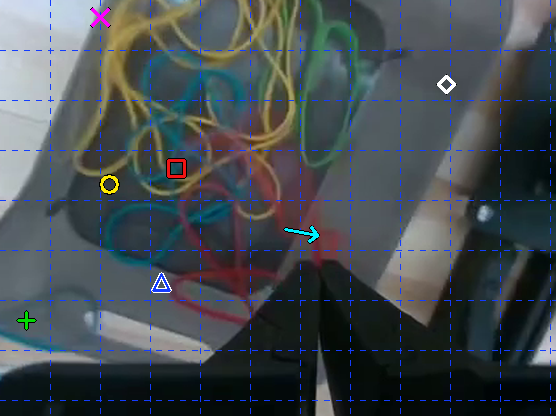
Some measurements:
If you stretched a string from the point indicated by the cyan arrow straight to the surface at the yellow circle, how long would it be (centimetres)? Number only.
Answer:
11.9
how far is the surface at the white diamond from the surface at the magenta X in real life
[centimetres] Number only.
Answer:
19.1
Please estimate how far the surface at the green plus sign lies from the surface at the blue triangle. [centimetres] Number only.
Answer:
7.3
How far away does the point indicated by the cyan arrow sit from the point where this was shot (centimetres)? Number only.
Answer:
25.3
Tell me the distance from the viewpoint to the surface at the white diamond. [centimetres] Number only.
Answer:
25.0
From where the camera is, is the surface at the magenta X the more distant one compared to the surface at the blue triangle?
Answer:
no
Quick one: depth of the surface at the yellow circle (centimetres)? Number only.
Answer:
22.1
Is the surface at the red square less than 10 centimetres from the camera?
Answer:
no
